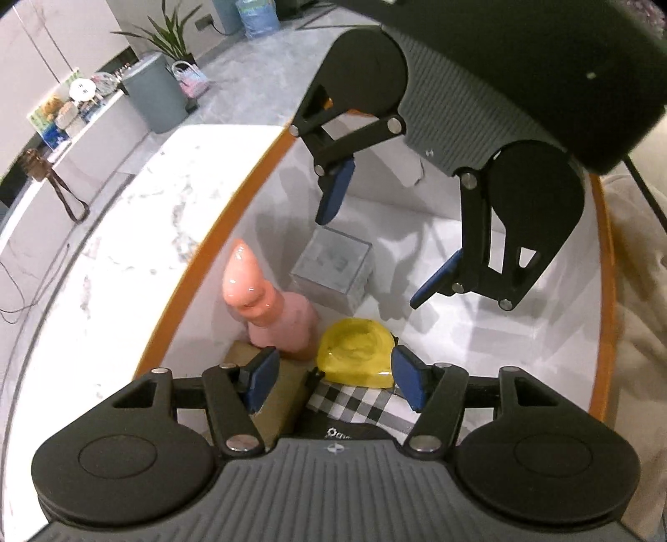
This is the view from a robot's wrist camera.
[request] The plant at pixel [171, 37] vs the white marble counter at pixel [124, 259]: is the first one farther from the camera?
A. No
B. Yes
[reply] B
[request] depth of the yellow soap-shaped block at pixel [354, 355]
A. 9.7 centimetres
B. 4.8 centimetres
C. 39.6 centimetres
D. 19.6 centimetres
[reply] D
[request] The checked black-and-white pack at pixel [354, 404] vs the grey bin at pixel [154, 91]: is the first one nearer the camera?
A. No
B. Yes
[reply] B
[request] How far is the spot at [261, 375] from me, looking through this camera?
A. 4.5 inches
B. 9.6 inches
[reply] A
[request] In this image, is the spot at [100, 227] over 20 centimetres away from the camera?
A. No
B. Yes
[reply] B
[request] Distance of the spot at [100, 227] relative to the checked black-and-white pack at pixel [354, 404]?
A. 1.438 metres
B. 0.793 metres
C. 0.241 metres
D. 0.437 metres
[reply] D
